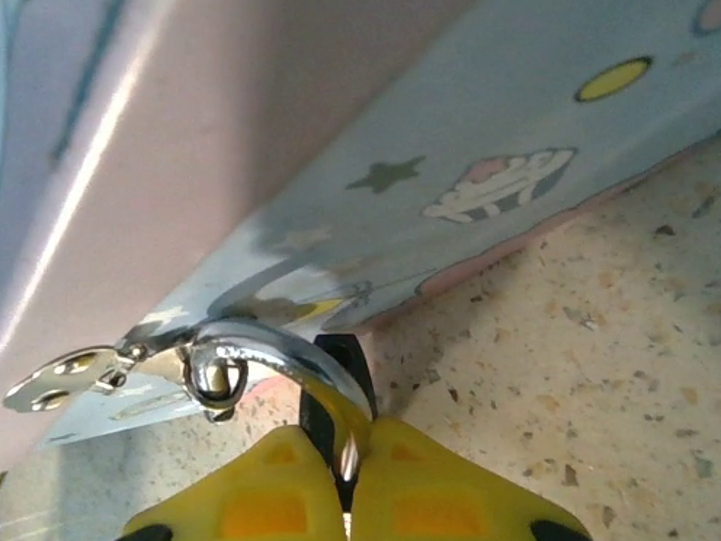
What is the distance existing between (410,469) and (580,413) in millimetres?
30

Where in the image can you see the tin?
(353, 55)

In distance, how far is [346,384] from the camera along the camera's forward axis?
0.083 m

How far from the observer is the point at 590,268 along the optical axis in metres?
0.086

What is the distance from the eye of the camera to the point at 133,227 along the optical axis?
0.048m

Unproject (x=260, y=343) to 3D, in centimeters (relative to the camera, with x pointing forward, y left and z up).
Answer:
(7.8, 1.4, -1.0)

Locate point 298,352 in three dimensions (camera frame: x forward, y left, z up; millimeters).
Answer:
(80, 9, -11)

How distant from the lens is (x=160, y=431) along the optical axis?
21.7 cm

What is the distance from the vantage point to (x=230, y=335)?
78 mm

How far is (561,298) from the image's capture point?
0.090 meters

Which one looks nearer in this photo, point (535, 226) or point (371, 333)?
point (535, 226)

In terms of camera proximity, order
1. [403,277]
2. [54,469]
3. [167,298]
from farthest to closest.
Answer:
[54,469], [403,277], [167,298]

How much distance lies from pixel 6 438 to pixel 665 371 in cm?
10.7

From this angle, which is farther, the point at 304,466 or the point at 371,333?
the point at 371,333

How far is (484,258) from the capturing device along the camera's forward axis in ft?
0.304

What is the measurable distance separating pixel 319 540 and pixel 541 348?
49 mm

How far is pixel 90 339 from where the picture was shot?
0.070 m
